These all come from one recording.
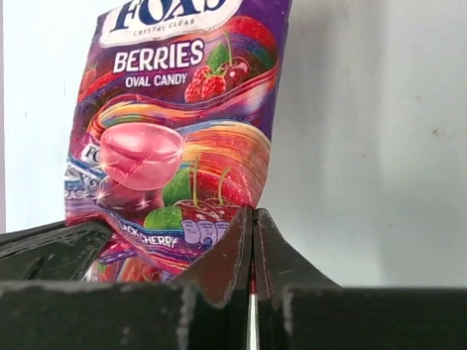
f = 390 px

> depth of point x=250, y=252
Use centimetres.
10.1
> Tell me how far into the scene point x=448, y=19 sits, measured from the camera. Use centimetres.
18.8
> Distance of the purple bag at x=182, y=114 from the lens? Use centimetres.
17.3
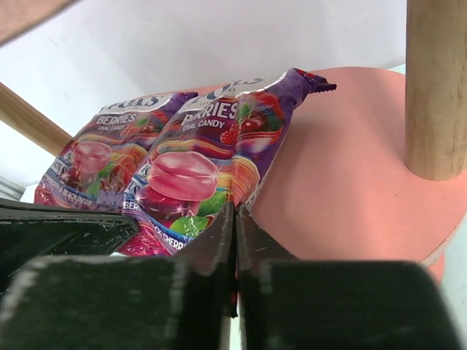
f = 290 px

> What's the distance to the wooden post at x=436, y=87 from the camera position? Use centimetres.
10.8
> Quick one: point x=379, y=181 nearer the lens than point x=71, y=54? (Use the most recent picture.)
Yep
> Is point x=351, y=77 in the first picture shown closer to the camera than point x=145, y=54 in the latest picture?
Yep
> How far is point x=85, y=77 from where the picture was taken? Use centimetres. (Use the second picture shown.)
49.2
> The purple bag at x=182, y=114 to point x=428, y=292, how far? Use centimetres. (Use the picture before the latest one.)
15.0
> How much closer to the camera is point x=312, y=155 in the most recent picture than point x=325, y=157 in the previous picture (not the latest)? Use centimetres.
4.4
